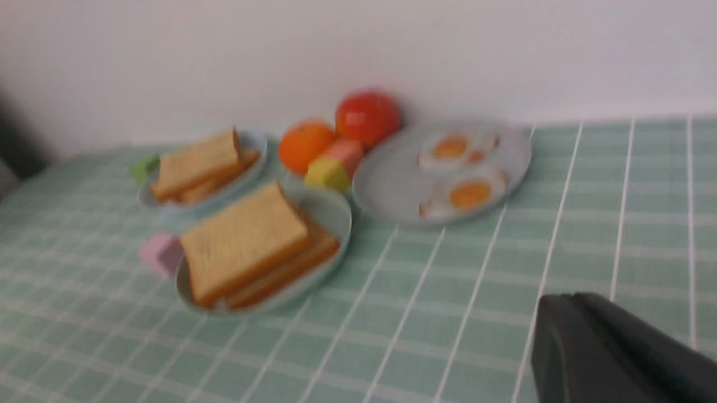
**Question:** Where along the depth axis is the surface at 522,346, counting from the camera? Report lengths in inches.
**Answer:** ~13.7 inches

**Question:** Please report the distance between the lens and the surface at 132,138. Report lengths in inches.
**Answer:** ~36.1 inches

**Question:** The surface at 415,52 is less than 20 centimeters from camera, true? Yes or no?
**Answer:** No

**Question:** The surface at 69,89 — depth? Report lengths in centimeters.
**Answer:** ~89.3 centimeters

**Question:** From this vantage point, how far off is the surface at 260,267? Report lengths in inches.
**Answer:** ~17.9 inches

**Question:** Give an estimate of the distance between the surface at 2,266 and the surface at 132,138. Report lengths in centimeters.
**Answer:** ~30.4 centimeters

